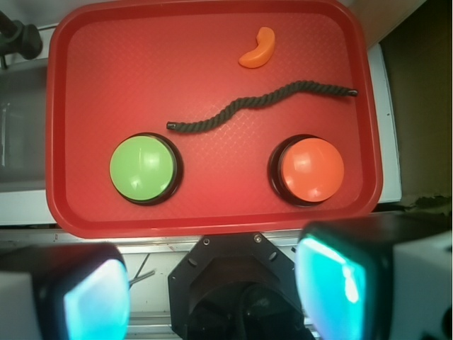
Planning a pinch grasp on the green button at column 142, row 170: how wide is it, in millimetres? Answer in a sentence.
In reality, the green button at column 142, row 170 is 69 millimetres wide.
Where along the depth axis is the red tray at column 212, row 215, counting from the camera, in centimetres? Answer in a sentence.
The z-distance from the camera to the red tray at column 212, row 215 is 28.4 centimetres.
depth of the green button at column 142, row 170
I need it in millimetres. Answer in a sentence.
The green button at column 142, row 170 is at a depth of 249 millimetres.
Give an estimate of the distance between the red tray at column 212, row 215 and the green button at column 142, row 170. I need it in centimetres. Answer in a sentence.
Measured point to point, the red tray at column 212, row 215 and the green button at column 142, row 170 are 9.9 centimetres apart.
